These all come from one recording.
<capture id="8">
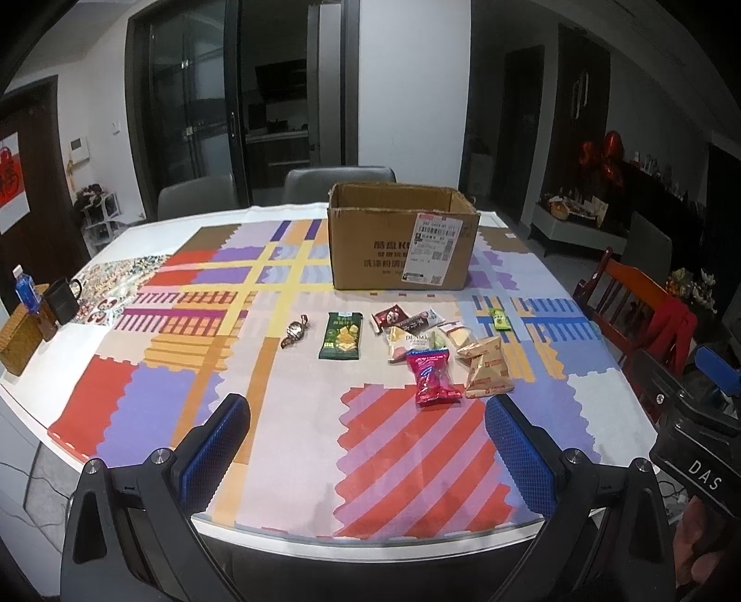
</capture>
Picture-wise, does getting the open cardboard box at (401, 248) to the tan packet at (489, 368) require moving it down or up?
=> Down.
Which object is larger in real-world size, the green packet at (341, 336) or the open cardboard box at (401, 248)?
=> The open cardboard box.
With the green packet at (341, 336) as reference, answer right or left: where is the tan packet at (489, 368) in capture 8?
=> Right.
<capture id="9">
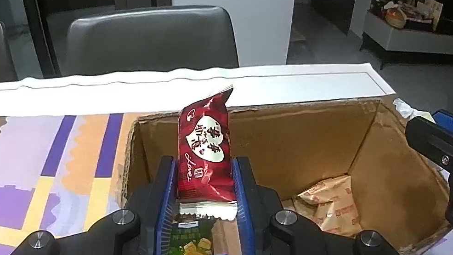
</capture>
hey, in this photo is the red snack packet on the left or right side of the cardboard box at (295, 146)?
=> Left.
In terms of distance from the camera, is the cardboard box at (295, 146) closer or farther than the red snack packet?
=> Farther.
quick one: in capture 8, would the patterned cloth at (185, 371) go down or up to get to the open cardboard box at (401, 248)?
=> Up.
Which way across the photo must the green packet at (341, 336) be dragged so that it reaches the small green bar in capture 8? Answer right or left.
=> Right.
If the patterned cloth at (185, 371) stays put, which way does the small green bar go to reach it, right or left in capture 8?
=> Left.
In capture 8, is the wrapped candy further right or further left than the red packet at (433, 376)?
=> Left.
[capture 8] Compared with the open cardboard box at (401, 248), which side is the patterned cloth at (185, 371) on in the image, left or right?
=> Left.
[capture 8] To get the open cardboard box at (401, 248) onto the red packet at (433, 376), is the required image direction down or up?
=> Down.
